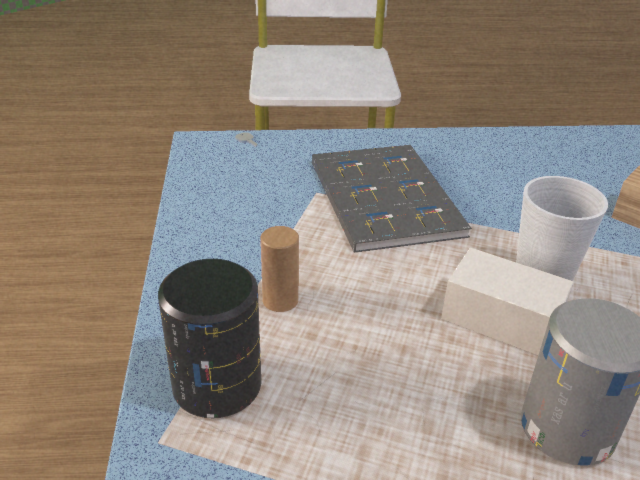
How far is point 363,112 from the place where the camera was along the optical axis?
2918 mm

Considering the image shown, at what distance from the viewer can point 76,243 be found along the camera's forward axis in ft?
6.95

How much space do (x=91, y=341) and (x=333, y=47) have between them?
1206mm

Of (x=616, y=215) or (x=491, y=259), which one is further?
(x=616, y=215)

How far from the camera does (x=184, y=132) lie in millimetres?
938

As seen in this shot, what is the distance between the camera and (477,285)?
0.61m

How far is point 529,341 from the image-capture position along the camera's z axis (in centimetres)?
60.7

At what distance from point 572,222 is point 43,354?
59.08 inches

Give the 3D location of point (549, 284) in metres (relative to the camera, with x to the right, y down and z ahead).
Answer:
(0.207, 0.040, 0.617)

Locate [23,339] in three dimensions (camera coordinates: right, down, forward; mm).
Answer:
(-773, 260, 1779)

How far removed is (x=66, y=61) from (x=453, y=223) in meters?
3.00

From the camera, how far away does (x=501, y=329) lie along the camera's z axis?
616mm

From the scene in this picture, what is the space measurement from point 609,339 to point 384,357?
19.8 cm

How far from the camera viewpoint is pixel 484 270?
24.83 inches

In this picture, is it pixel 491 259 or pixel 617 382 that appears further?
pixel 491 259

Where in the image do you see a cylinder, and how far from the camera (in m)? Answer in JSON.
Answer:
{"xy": [280, 268], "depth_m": 0.616}

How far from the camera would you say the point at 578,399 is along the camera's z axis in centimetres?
47.6

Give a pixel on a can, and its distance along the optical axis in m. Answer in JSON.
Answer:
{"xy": [584, 382], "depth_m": 0.466}

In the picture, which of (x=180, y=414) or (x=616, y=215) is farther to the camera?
(x=616, y=215)
